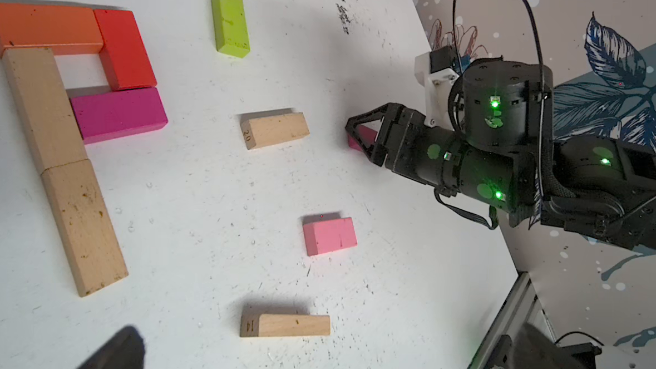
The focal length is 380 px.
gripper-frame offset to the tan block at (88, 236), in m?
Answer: left: 0.144 m; down: 0.070 m; forward: 0.114 m
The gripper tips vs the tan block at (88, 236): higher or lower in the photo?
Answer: lower
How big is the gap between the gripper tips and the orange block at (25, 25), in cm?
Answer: 26.7 cm
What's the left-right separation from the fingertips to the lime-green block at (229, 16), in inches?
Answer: left: 3.8 in
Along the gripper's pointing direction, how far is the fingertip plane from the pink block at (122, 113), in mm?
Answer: 181 mm
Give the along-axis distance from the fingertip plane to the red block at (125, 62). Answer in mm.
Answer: 210 mm
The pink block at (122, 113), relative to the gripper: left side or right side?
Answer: left
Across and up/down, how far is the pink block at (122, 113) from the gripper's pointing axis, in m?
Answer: left: 0.144 m; down: 0.024 m
